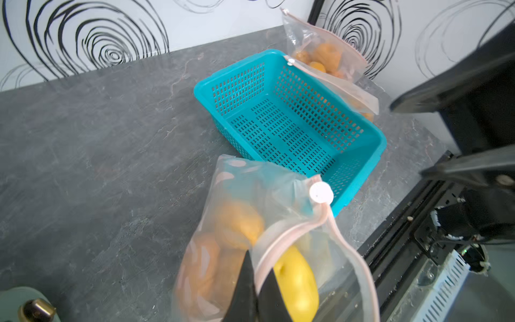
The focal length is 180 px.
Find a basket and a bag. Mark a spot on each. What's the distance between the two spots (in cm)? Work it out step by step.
Basket: pixel (285, 121), depth ≈ 49.6 cm
Bag: pixel (320, 54), depth ≈ 51.7 cm
Offset across the image ≈ 21.4 cm
Depth offset = 51.7 − 49.6 = 2.1 cm
Straight-line distance = √(offset across the image² + depth offset²) = √(21.4² + 2.1²) = 21.5 cm
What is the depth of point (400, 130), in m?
0.553
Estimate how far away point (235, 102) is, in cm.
46.0
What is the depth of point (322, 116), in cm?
45.2
